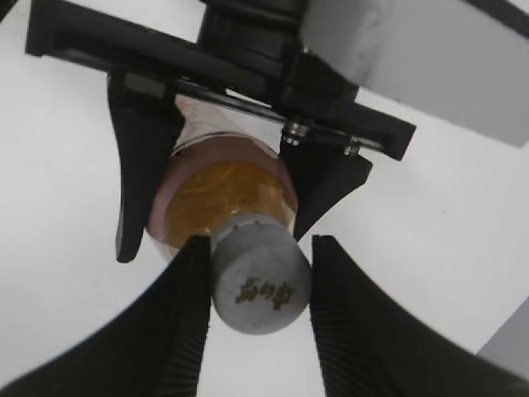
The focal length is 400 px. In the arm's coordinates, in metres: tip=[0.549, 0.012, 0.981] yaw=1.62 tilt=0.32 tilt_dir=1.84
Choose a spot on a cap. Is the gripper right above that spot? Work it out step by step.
Cap: pixel (261, 283)
Spot straight below the gripper: (262, 268)
Offset right in the picture ≈ -0.005 m
Offset up in the picture ≈ 0.003 m
Picture right, in the arm's axes = (cos(yaw), sin(yaw)) = (cos(1.62), sin(1.62)) = (-0.049, 0.999)
Picture up, in the arm's axes = (-sin(yaw), cos(yaw)) = (-0.999, -0.049)
Move = offset right * picture right + offset up * picture up = -0.005 * (-0.049, 0.999) + 0.003 * (-0.999, -0.049) = (-0.003, -0.005) m
Goal = tip + move = (0.549, 0.012) + (-0.003, -0.005) = (0.546, 0.007) m
Length of the move = sqrt((-0.003)^2 + (-0.005)^2) = 0.006 m
Lined up (within 0.02 m)? 0.006 < 0.02, so yes
